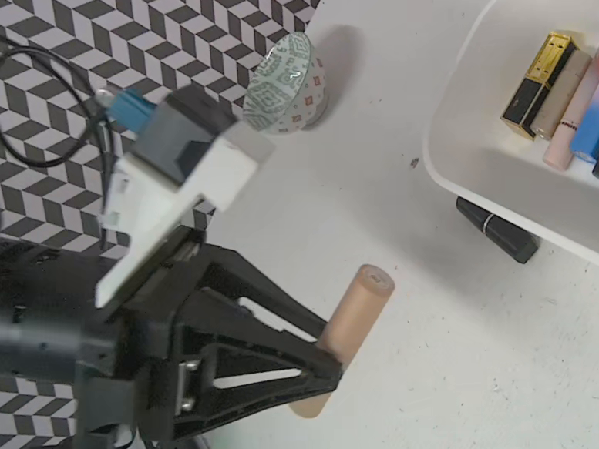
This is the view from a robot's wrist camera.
the point at (202, 335) distance from lens:
27 cm
the point at (276, 436) distance from lens:
49 cm
the point at (342, 251) distance from lens:
49 cm
the point at (110, 413) distance from lens:
26 cm
the point at (238, 406) distance from lens:
28 cm
